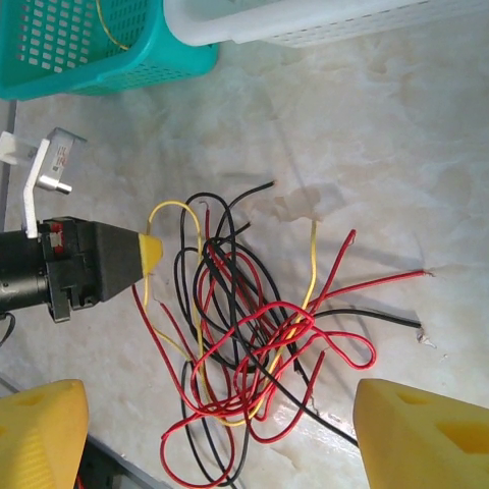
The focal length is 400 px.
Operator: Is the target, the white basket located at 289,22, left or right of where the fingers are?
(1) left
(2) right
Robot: 2
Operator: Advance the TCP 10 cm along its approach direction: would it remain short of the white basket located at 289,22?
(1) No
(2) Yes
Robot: 2
